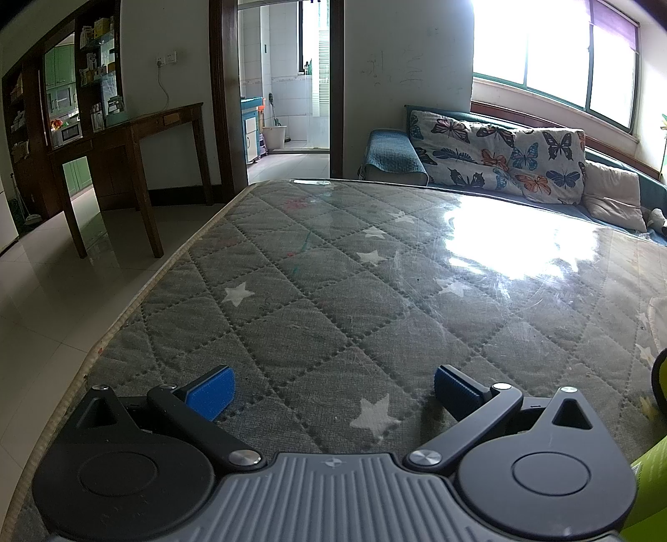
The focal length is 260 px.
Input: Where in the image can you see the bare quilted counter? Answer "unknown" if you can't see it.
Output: x=317, y=267
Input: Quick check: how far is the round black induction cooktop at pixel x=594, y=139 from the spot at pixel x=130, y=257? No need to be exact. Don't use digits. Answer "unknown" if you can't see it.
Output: unknown
